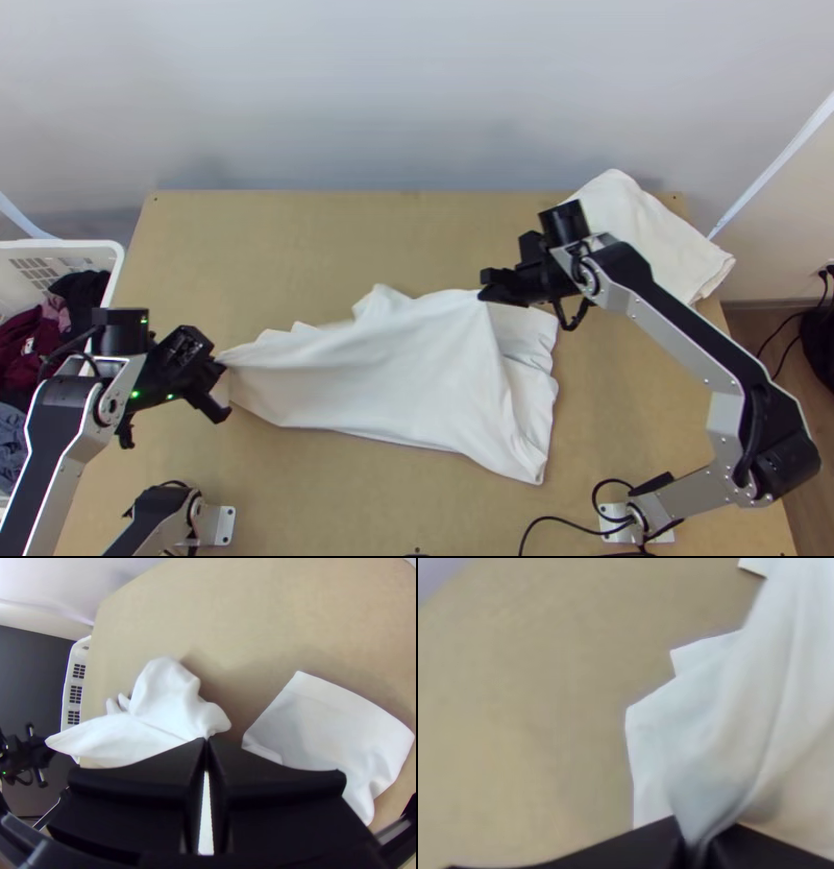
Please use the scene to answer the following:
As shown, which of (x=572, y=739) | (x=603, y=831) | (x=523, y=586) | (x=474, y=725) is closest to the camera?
(x=603, y=831)

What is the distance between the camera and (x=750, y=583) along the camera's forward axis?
11.92 inches

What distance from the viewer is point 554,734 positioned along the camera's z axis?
0.978ft

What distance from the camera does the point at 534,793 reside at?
0.28m

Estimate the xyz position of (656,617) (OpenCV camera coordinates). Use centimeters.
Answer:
(2.5, -8.6, 31.5)

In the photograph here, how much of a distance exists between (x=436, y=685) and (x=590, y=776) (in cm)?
22.6

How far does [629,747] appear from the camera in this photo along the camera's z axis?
27.0 cm

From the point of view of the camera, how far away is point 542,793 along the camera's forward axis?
28.1 cm

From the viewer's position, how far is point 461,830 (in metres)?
0.29

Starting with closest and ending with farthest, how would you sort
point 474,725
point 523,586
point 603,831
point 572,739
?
1. point 603,831
2. point 572,739
3. point 474,725
4. point 523,586

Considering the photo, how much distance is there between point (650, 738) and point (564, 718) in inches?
3.12

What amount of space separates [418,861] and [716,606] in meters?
0.37

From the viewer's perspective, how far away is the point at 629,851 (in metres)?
0.07

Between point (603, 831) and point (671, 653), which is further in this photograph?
point (671, 653)

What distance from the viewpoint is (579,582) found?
362 millimetres

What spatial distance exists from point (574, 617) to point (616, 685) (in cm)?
9.4

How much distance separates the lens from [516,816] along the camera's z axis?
0.28 m

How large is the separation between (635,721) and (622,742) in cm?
1.9

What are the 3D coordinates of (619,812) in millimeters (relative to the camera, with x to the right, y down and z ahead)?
(-6, 72, 257)

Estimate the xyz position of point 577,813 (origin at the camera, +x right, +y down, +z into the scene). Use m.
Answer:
(-0.038, 0.075, 0.266)

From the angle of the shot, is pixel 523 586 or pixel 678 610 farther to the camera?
pixel 523 586

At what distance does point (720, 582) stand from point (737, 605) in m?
0.03

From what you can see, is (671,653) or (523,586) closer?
(671,653)
